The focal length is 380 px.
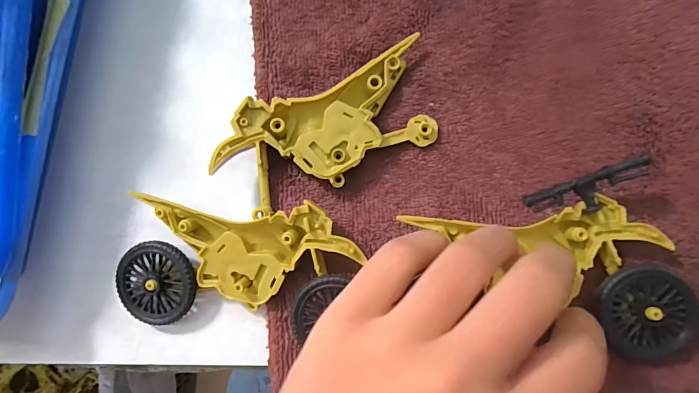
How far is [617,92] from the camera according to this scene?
0.177 m

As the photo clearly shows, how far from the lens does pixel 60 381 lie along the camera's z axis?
2.357 feet

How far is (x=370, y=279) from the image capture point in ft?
0.413

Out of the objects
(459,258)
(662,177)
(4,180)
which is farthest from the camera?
(662,177)

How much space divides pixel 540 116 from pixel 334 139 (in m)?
0.097

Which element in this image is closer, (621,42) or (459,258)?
(459,258)

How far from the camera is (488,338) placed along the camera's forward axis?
0.104 metres

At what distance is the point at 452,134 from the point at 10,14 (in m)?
0.191

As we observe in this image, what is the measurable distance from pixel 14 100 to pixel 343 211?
0.467 ft

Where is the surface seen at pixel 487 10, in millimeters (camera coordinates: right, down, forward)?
(64, -87, 179)

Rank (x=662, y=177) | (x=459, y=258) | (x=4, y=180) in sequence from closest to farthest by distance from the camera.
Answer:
(x=459, y=258), (x=4, y=180), (x=662, y=177)

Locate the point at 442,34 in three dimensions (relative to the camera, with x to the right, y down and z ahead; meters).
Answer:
(0.044, -0.077, 0.182)

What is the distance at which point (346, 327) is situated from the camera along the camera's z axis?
0.120 metres

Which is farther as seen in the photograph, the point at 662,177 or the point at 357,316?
the point at 662,177

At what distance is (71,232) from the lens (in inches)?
7.01

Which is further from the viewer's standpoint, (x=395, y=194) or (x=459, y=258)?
(x=395, y=194)

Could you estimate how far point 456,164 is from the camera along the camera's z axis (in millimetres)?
177

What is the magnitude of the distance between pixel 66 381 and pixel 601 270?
3.010 feet

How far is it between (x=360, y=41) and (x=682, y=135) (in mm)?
152

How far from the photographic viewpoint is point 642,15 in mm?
179

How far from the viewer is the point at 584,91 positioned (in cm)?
17.8

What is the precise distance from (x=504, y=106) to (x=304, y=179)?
10.0cm

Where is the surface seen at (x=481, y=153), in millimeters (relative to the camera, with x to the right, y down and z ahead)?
(61, -20, 177)
